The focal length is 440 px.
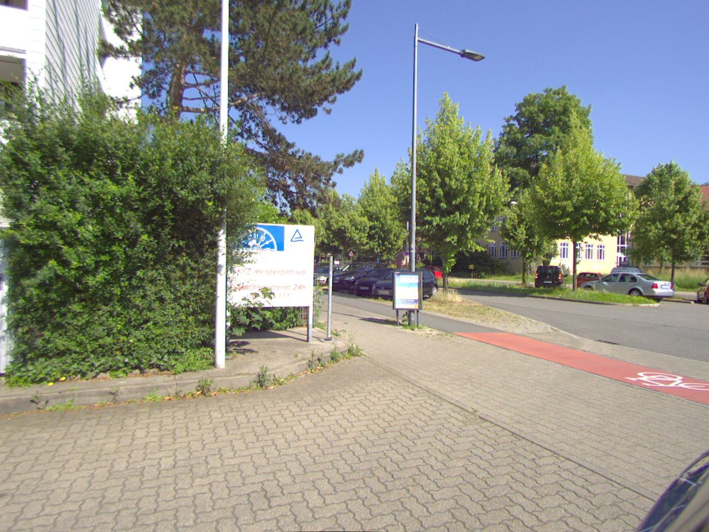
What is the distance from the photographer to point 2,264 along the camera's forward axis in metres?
4.63

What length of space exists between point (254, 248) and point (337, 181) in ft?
28.6

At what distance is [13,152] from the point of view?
424 centimetres

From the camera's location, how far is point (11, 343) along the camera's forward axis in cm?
464

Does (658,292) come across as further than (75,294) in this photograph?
Yes

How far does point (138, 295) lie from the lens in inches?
196

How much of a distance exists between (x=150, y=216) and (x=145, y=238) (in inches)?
10.8

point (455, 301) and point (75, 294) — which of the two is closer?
point (75, 294)

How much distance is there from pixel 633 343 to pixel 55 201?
11.7 metres

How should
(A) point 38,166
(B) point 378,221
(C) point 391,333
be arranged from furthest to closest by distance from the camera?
(B) point 378,221 → (C) point 391,333 → (A) point 38,166

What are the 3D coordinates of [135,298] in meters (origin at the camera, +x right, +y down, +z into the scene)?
(-2.59, 0.37, 5.11)

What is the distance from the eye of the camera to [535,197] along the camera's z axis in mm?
23316

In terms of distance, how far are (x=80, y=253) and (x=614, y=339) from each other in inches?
447

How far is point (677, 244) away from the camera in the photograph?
2536 centimetres

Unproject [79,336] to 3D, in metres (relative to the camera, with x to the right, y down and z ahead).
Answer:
(-3.08, 0.76, 4.83)

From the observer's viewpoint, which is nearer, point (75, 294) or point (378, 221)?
point (75, 294)

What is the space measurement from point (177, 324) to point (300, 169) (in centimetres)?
903

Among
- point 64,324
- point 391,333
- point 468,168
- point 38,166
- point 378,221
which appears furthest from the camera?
point 378,221

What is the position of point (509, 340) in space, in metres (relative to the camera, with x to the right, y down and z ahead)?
(3.32, 1.54, 9.58)

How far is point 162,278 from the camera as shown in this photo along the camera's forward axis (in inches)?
202

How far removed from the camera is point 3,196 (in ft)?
13.9

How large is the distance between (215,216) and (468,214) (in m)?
13.8

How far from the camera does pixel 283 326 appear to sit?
28.0 feet
